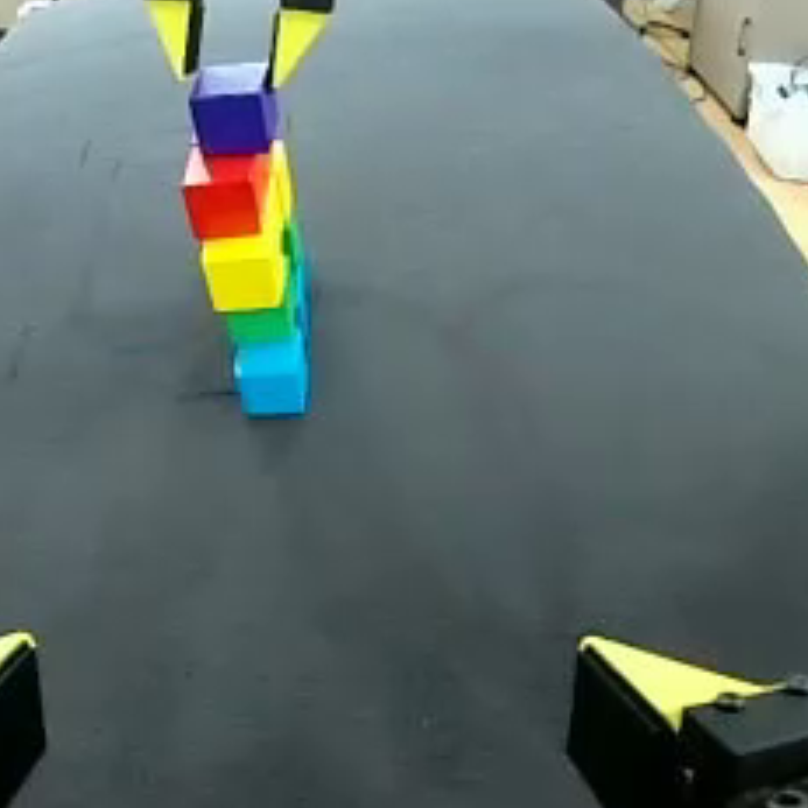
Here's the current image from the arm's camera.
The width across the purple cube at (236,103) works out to 37mm.
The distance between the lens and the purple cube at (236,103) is 286mm.
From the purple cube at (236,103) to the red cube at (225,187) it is 36mm.
